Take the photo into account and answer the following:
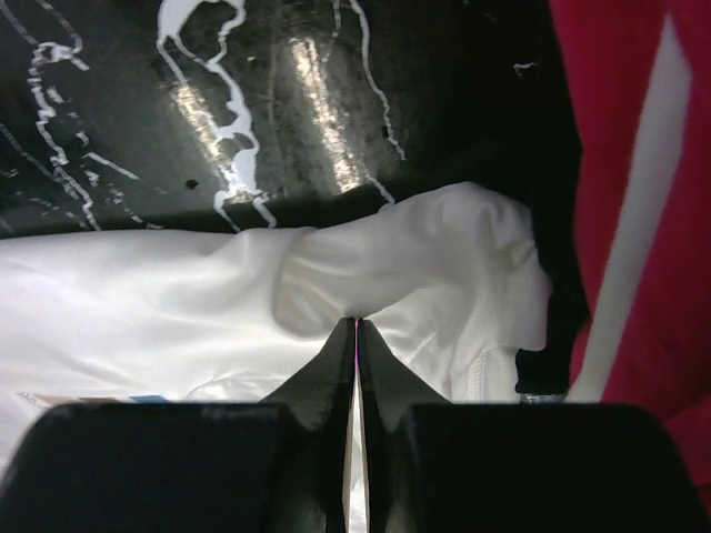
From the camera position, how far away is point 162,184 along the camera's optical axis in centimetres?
14.9

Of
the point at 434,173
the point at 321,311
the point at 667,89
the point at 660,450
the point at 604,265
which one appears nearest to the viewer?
the point at 660,450

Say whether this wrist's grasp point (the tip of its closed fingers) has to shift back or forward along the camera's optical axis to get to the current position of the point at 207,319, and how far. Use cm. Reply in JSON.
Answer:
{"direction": "forward", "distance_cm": 1.8}

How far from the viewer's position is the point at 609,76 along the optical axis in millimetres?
66

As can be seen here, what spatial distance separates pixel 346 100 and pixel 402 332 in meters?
0.072

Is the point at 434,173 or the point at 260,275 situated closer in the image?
the point at 434,173

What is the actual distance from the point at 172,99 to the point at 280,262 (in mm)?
58

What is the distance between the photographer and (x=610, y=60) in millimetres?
65

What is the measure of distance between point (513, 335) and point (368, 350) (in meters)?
0.046

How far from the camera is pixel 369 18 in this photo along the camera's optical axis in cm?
10.0

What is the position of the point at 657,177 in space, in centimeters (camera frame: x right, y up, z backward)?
(4.2, 1.3, -6.1)

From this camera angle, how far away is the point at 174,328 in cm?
17.7

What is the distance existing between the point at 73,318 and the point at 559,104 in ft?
0.670

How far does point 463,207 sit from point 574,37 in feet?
0.175

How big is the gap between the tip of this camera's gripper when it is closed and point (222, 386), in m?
0.086

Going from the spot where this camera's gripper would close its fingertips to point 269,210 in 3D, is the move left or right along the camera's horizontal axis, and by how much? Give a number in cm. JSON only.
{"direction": "left", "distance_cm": 2.9}

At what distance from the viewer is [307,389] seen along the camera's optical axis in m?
0.086

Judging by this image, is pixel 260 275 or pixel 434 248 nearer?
pixel 434 248

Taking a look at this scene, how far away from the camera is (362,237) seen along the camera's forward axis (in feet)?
0.430

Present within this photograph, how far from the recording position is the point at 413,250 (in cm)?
12.7

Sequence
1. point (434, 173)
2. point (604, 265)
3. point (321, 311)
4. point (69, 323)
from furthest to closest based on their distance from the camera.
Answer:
point (69, 323), point (321, 311), point (434, 173), point (604, 265)

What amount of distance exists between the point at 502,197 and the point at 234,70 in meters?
0.080

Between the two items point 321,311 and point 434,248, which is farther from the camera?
point 321,311

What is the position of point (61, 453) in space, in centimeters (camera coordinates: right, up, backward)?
(-2.2, -1.4, -3.2)

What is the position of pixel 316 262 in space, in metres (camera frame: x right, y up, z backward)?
(-0.014, 0.003, -0.139)

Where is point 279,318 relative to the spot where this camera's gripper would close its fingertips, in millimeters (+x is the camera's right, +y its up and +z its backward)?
(-26, 3, -1)

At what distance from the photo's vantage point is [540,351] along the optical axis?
0.437ft
